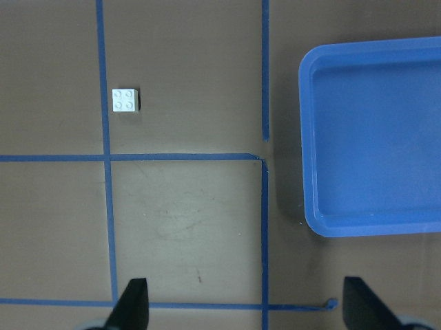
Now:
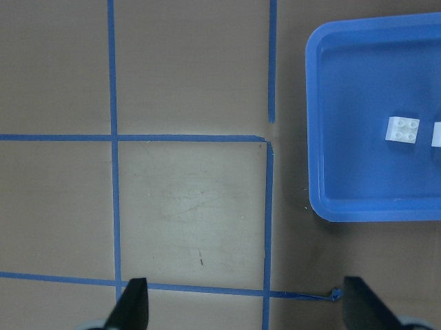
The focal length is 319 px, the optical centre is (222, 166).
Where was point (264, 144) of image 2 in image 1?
[259, 161]
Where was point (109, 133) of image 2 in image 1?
[102, 152]
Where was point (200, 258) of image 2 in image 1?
[198, 275]
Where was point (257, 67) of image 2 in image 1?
[251, 86]
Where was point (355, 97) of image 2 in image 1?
[347, 115]
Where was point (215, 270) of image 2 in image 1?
[213, 287]
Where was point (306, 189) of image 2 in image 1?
[301, 205]
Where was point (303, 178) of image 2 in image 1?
[298, 194]
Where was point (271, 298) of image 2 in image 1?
[269, 311]
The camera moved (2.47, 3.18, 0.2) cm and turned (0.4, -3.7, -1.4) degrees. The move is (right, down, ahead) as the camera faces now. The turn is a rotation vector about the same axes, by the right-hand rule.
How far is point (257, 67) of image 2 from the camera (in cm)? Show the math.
In image 1: (251, 86)
Lens distortion: small
Without the rotation = (251, 86) rotated by (-0.4, 3.7, 1.4) degrees = (274, 89)
Shift in y = 89 − 67 = 22 px
Pixels from centre = 89 − 166 = -77 px
Depth = (focal length × move down − pixels from centre × move ahead) ÷ shift = (319 × 3.18 − (-77) × 0.2) ÷ 22 = (1014.42 − (-15.4)) ÷ 22 = 1029.82 ÷ 22 = 46.8 cm
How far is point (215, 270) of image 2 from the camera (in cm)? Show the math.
In image 1: (213, 287)
Lens distortion: small
Without the rotation = (213, 287) rotated by (-0.4, 3.7, 1.4) degrees = (231, 290)
Shift in y = 290 − 270 = 20 px
Pixels from centre = 290 − 166 = 124 px
Depth = (focal length × move down − pixels from centre × move ahead) ÷ shift = (319 × 3.18 − 124 × 0.2) ÷ 20 = (1014.42 − 24.8) ÷ 20 = 989.62 ÷ 20 = 49.5 cm
